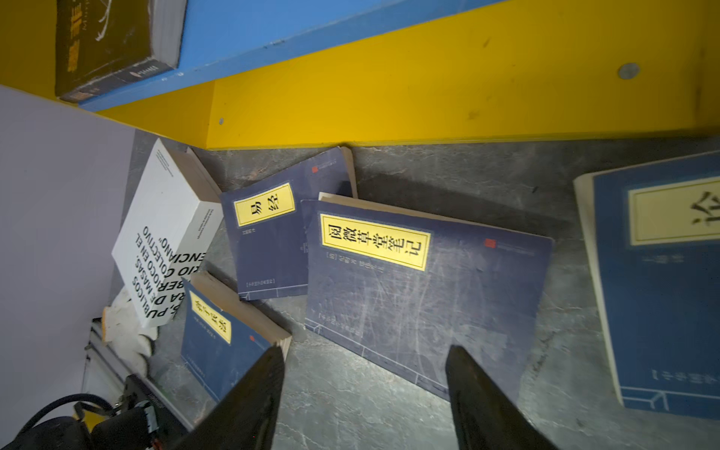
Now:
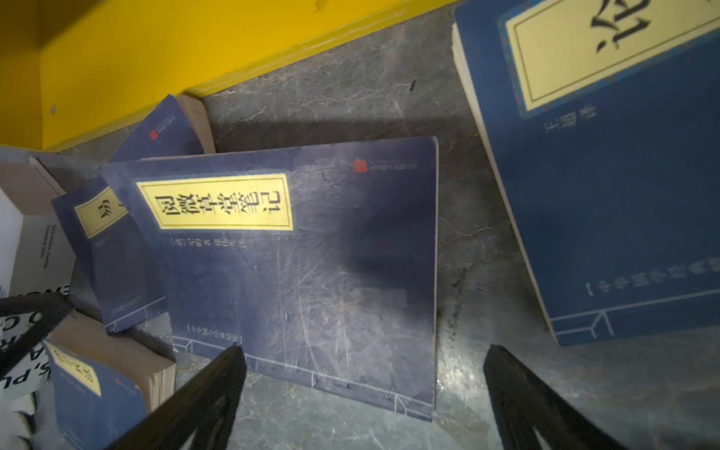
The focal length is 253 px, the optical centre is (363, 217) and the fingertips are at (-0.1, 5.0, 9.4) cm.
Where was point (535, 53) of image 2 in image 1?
[646, 213]
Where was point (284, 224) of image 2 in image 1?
[418, 265]
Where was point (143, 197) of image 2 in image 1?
[320, 223]
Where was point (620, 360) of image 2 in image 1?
[669, 429]
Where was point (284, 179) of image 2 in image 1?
[428, 236]
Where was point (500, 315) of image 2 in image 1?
[576, 372]
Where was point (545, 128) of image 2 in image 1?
[642, 259]
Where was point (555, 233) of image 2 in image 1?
[635, 329]
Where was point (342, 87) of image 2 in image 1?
[475, 173]
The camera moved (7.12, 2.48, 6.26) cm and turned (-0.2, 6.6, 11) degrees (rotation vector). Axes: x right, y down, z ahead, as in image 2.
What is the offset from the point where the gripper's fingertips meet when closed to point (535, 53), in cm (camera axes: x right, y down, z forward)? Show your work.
Same point in image 1: (646, 213)
Lens distortion: small, but non-square pixels can throw off triangulation
Depth by eye ≈ 9.0 cm
Right of the camera ≈ 6.1 cm
Down from the camera ≈ -5.5 cm
Offset = (right, down, depth) − fingertips = (6.1, -5.5, 9.0) − (-0.1, 5.0, 9.4) = (6.2, -10.5, -0.4) cm
Is that point where the fingertips would close? no
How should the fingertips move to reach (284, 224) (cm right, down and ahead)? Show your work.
Same point in image 1: (418, 265)
Lens distortion: small
With the camera's turn undone = (418, 265) rotated by (0.2, -6.6, -11) degrees = (396, 255)
Disparity in x = 396 − 284 = 112 px
Pixels from centre = 396 − 363 = 33 px
Depth = (focal length × move right − pixels from centre × move ahead) / disparity = (253 × 7.12 − 33 × 6.26) / 112 = (1801.36 − 206.58) / 112 = 1594.78 / 112 = 14.2 cm
Right of the camera = (x − centre x) × depth / focal length = (284 − 363) × 14.2 / 253 = -4.4 cm
Down from the camera = (y − centre y) × depth / focal length = (224 − 217) × 14.2 / 253 = 0.4 cm
Offset = (right, down, depth) − fingertips = (-4.4, 0.4, 14.2) − (-0.1, 5.0, 9.4) = (-4.3, -4.6, 4.8) cm
Is that point where the fingertips would close? no
